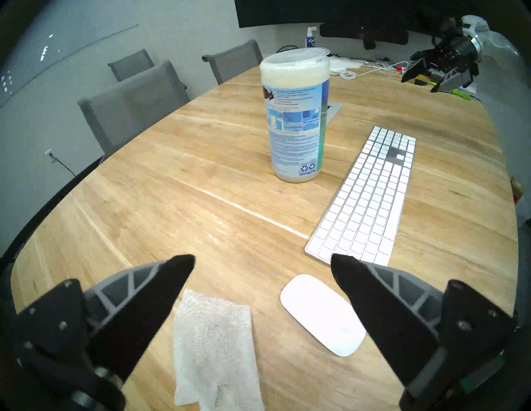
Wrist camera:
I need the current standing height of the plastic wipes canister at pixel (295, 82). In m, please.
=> 0.217m.
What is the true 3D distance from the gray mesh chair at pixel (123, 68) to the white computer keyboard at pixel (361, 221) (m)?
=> 2.501m.
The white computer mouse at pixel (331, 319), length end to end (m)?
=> 0.112m.
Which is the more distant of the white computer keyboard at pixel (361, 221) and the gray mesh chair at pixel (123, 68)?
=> The gray mesh chair.
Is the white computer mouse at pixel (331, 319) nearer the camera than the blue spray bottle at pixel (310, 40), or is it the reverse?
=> The white computer mouse.
